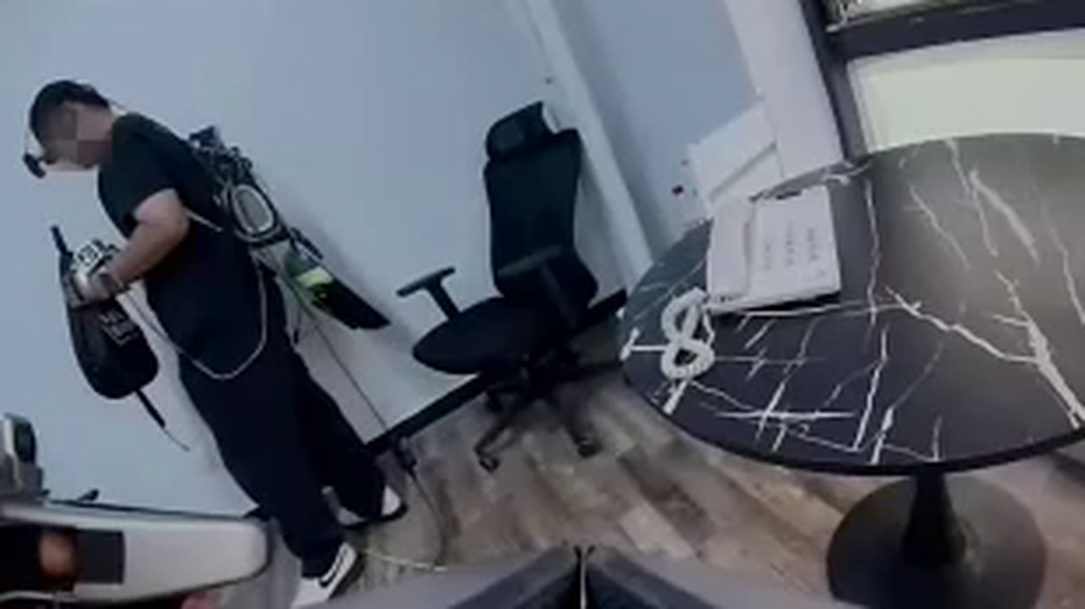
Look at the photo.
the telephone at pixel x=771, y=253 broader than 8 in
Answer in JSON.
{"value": false}
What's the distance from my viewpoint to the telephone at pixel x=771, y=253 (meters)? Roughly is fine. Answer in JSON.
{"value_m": 0.66}
